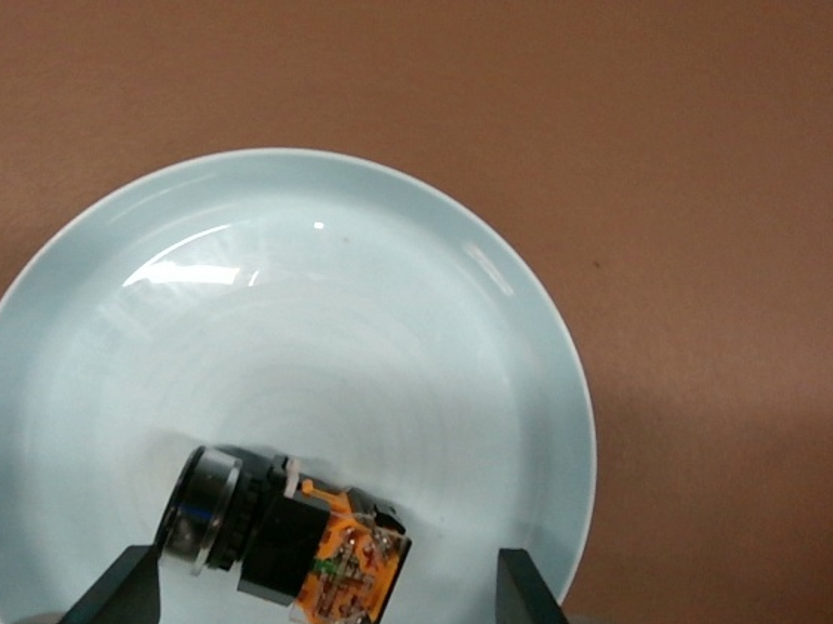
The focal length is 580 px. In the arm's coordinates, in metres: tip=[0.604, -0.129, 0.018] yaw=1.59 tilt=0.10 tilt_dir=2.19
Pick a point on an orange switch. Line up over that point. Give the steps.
Orange switch: pixel (292, 546)
Spot straight below the gripper: (327, 579)
Gap right in the image ≈ -0.010 m
Gap up in the image ≈ 0.013 m
Image right, in the arm's axes = (cos(yaw), sin(yaw)) = (cos(1.59), sin(1.59)) = (-0.019, 1.000)
Image up, in the arm's axes = (-sin(yaw), cos(yaw)) = (-1.000, -0.019)
Move = gap right × image right + gap up × image up = -0.010 × (-0.019, 1.000) + 0.013 × (-1.000, -0.019) = (-0.013, -0.010) m
New position = tip + move = (0.604, -0.129) + (-0.013, -0.010) = (0.591, -0.139) m
Length of the move = √((-0.013)² + (-0.010)²) = 0.016 m
Lined up before the move (within 0.02 m)? 0.016 < 0.02, so yes
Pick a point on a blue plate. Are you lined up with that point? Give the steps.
Blue plate: pixel (301, 328)
Spot straight below the gripper: (327, 579)
Gap right in the image ≈ -0.006 m
Gap up in the image ≈ 0.072 m
Image right, in the arm's axes = (cos(yaw), sin(yaw)) = (cos(1.59), sin(1.59)) = (-0.019, 1.000)
Image up, in the arm's axes = (-sin(yaw), cos(yaw)) = (-1.000, -0.019)
Move = gap right × image right + gap up × image up = -0.006 × (-0.019, 1.000) + 0.072 × (-1.000, -0.019) = (-0.072, -0.007) m
New position = tip + move = (0.604, -0.129) + (-0.072, -0.007) = (0.532, -0.136) m
Length of the move = √((-0.072)² + (-0.007)²) = 0.072 m
Lined up (within 0.02 m)? 0.072 ≥ 0.02, so no
